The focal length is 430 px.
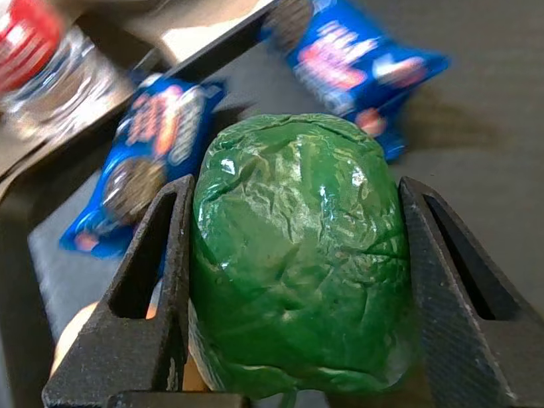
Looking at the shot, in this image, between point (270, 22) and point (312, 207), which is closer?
point (312, 207)

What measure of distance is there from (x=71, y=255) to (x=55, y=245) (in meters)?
0.016

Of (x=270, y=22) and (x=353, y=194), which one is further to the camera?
(x=270, y=22)

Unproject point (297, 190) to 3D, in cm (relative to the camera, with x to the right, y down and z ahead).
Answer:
(0.6, -0.3, 9.9)

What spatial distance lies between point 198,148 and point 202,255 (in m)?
0.151

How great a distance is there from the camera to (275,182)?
9.9 centimetres

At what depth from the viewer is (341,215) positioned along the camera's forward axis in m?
0.099

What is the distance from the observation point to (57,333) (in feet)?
0.789

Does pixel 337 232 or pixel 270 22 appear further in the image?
pixel 270 22

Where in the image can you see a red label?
(1, 37)

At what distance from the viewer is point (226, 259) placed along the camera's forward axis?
0.311ft

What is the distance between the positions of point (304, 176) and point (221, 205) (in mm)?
20

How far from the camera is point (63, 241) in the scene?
0.698ft

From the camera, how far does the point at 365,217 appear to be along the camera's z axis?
0.100 m

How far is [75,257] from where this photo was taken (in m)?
0.257

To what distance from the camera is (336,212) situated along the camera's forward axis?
99 millimetres

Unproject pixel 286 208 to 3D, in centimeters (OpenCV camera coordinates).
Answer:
(0.3, 0.1, 9.7)
